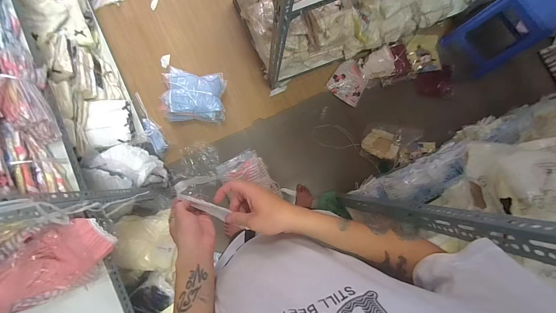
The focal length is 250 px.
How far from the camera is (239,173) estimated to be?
1.357 meters

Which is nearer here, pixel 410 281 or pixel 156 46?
pixel 410 281

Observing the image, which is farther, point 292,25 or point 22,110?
point 292,25

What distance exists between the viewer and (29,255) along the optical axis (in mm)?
628

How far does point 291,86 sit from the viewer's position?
5.056 ft

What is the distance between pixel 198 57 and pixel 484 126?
1.768m

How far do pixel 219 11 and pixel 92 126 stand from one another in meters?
1.029

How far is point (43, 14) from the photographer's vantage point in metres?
1.212

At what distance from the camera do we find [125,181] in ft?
3.379

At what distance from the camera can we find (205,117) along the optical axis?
1404 millimetres

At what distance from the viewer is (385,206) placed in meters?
1.124

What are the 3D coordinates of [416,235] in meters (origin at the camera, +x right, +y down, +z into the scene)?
(0.408, 0.231, 0.734)

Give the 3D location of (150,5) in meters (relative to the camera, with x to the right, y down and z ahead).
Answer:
(-0.822, -0.975, 1.620)

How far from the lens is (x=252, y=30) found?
1418 millimetres

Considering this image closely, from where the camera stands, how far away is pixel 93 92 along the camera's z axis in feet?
3.983

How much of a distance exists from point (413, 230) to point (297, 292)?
1.910ft

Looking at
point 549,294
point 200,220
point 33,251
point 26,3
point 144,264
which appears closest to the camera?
point 549,294

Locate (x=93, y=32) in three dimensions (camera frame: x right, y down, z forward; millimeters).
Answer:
(-1058, -714, 1449)

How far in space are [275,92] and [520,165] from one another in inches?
47.07

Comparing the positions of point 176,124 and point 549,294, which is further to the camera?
point 176,124

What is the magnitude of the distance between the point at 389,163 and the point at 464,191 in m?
0.872

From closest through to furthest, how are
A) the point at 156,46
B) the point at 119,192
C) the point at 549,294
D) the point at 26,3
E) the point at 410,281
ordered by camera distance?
the point at 549,294 < the point at 410,281 < the point at 119,192 < the point at 26,3 < the point at 156,46

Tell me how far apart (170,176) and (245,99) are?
24.88 inches
